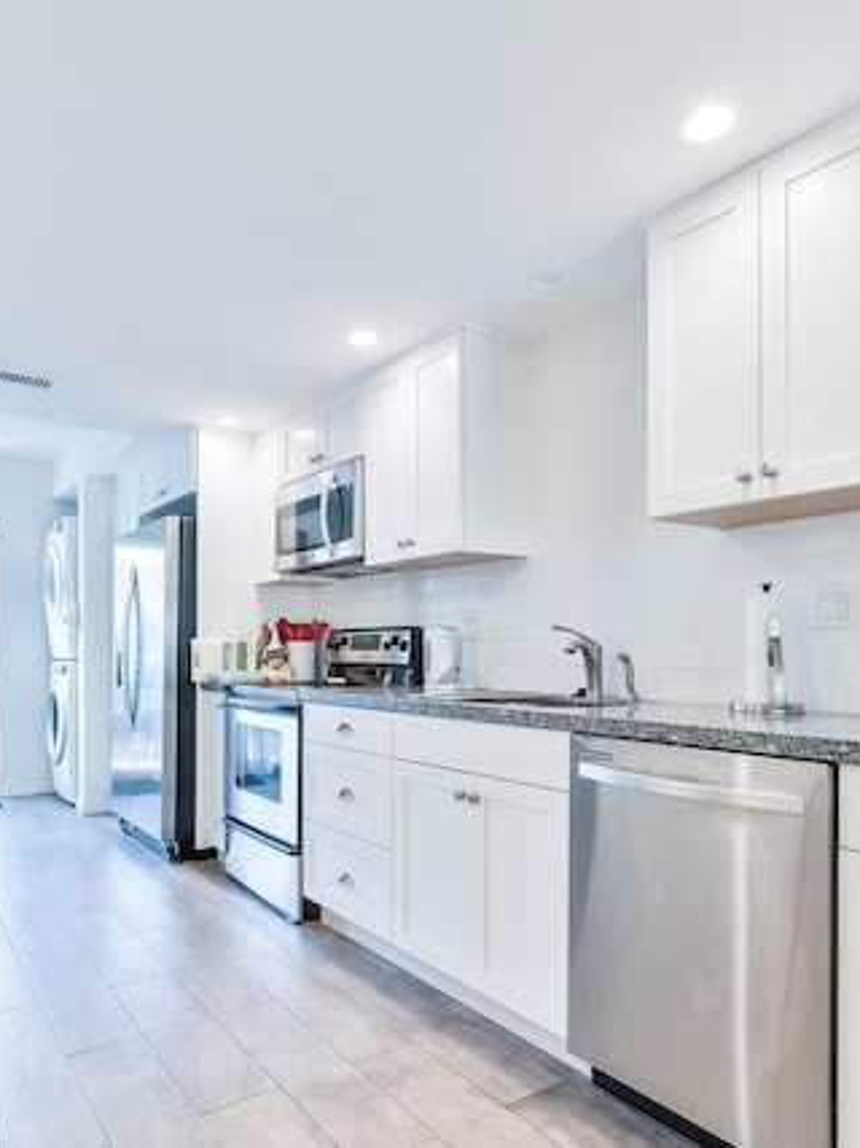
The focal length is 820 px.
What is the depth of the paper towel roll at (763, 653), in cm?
208.2
